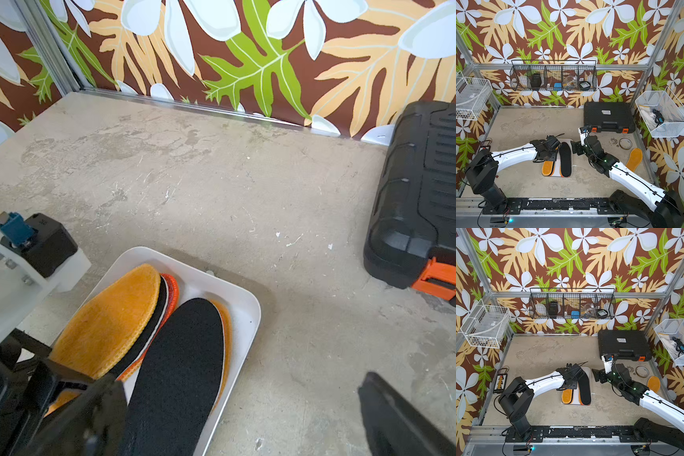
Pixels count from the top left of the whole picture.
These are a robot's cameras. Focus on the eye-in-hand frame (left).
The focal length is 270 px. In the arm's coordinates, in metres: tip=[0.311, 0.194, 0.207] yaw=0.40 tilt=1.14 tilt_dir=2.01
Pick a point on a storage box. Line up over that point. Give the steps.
Storage box: at (242, 313)
Going straight down, the gripper lands at: (256, 436)
Gap right in the picture: about -0.012 m
Gap up in the picture: about 0.110 m
Picture right, in the arm's axes = (cos(yaw), sin(yaw)) = (cos(0.40), sin(0.40)) = (0.921, 0.389)
Picture up, in the arm's axes = (-sin(yaw), cos(yaw)) = (-0.389, 0.921)
Move = gap right * picture right + gap up * picture up = -0.012 * (0.921, 0.389) + 0.110 * (-0.389, 0.921) = (-0.054, 0.097) m
Goal = tip + move = (0.311, 0.194) + (-0.054, 0.097) = (0.257, 0.291) m
Distance to move = sqrt((-0.054)^2 + 0.097^2) = 0.111 m
Lined up before moving (within 0.02 m)? 0.111 >= 0.02, so no
